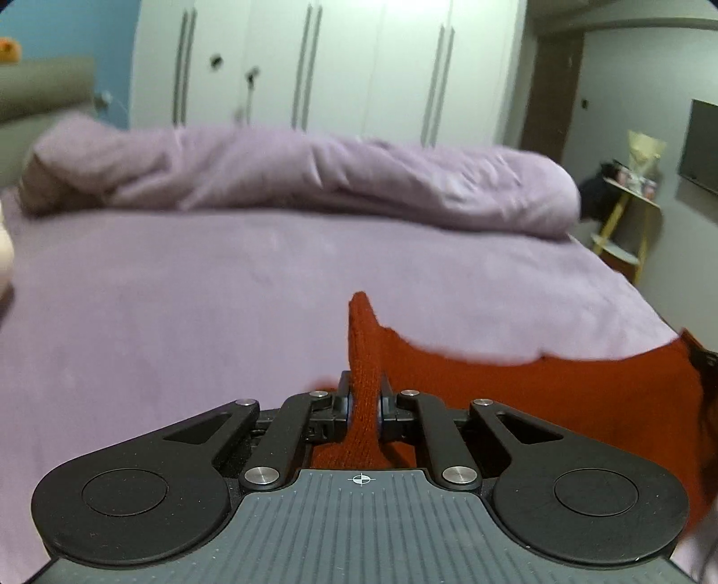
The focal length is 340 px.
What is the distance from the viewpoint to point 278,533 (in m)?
0.045

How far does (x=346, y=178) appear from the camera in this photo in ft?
2.274

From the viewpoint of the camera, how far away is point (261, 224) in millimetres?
634

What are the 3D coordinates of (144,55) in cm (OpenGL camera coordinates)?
(-139.1, 155.6, -139.7)

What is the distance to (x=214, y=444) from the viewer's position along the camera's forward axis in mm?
69

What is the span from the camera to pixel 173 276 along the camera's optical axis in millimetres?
437

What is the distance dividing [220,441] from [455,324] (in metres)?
0.387

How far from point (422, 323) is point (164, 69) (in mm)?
2234

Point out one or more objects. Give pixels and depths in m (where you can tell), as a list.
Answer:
- bed [225, 288]: 0.432 m
- lilac bedsheet [180, 306]: 0.382 m
- red knit garment [539, 387]

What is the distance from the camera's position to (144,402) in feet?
0.826

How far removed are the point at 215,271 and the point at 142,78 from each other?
2089 millimetres

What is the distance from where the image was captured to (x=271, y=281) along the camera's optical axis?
1.508 ft

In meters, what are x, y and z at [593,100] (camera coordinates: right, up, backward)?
(2.000, 1.675, -1.960)

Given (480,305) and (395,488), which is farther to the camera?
(480,305)

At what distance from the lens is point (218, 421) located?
86mm

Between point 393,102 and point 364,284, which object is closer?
point 364,284

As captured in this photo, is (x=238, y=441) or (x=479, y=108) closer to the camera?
(x=238, y=441)

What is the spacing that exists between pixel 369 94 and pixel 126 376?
1.948 meters
